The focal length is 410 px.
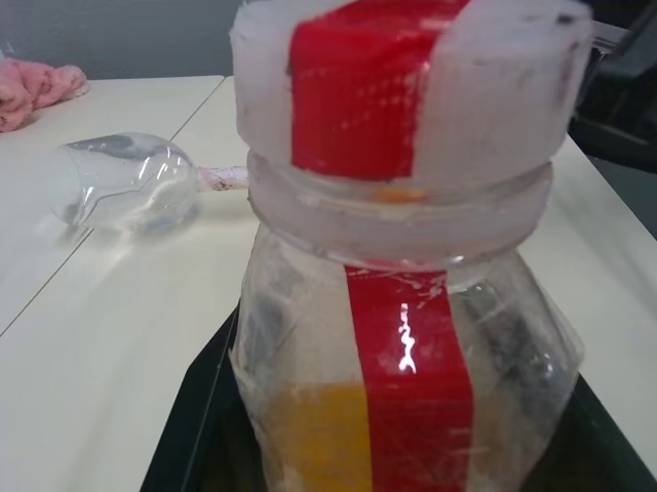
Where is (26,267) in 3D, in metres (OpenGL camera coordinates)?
(-0.209, -0.012, -0.272)

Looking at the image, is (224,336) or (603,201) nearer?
(224,336)

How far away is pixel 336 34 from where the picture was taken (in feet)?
0.248

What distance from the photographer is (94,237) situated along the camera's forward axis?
293mm

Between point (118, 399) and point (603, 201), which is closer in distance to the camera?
point (118, 399)

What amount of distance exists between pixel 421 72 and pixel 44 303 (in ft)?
0.882

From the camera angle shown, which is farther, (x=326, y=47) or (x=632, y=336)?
(x=632, y=336)

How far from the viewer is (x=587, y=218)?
28.7 cm

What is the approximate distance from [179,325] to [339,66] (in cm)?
19.3

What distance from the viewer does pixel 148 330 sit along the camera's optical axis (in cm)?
22.7

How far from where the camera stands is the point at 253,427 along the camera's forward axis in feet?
0.206

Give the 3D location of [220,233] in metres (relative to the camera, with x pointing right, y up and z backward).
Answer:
(-0.079, 0.012, -0.290)

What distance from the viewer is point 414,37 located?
0.075 m

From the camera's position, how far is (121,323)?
23.2cm

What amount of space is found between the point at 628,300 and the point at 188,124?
43.9cm

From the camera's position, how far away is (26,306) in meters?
0.247

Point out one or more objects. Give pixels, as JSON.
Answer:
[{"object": "wine glass", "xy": [129, 190]}]
